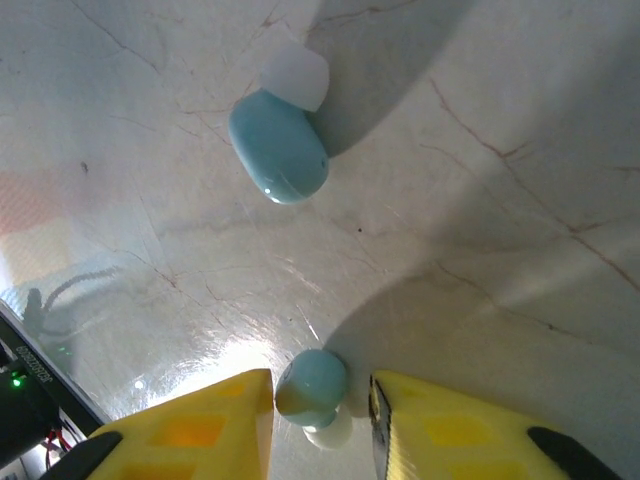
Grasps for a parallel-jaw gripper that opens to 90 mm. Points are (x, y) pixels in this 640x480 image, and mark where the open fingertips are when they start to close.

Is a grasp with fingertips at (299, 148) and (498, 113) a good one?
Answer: No

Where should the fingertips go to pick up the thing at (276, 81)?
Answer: [[241, 169], [385, 97]]

